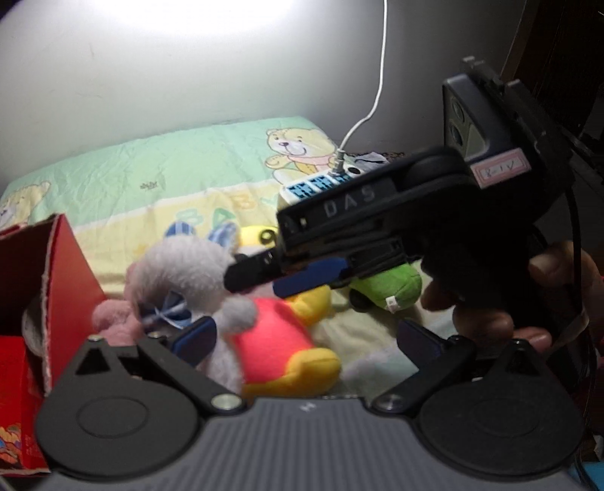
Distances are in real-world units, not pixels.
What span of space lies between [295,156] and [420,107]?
1.865 feet

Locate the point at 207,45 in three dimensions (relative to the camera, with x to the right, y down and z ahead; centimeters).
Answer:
(-20.9, -41.4, 42.3)

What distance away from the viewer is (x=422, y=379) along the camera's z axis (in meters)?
0.069

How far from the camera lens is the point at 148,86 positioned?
0.424 meters

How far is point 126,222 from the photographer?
33.7cm

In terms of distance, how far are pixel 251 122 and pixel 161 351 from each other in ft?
2.032

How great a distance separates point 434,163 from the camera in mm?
86

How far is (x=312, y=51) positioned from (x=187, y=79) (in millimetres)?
291

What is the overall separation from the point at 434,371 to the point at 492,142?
8.3cm

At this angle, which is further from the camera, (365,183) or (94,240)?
(94,240)

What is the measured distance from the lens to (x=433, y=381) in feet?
0.221

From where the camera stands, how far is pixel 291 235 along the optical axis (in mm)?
104

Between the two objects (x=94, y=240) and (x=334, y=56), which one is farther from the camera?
(x=334, y=56)

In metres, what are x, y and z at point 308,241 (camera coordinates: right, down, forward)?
(-0.001, -0.004, 0.102)

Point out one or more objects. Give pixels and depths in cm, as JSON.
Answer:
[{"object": "pink label", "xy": [498, 170], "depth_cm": 8.2}]

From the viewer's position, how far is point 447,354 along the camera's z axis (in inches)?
3.18

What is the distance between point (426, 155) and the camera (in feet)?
0.291

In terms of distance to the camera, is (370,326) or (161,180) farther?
(161,180)
